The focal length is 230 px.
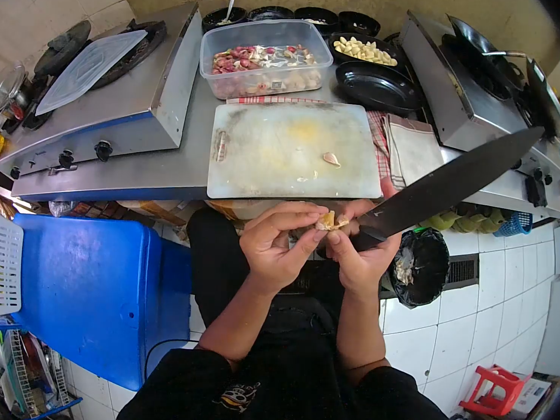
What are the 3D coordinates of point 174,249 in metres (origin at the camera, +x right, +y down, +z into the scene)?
(-0.370, 0.141, 0.749)

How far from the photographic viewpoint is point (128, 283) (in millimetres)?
508

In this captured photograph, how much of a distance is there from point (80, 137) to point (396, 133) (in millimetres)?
740

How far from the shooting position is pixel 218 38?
51.4cm

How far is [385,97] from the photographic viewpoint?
498 mm

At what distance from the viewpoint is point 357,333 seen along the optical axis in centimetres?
30.4

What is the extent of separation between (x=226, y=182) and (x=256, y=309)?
0.25 metres

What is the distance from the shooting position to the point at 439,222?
94.6cm

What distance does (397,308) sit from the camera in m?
1.01

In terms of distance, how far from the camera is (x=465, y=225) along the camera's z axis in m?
0.94

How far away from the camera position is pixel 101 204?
0.67 m

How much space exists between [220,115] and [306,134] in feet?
0.64

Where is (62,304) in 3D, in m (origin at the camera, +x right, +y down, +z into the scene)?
(-0.697, 0.317, 0.451)

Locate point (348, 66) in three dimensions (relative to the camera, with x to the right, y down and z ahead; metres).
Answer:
(0.188, -0.363, 0.493)

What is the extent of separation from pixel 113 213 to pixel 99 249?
0.30 metres

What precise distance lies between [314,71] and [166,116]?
0.35 metres

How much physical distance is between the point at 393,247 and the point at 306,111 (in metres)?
0.36

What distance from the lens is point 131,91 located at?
0.35 metres
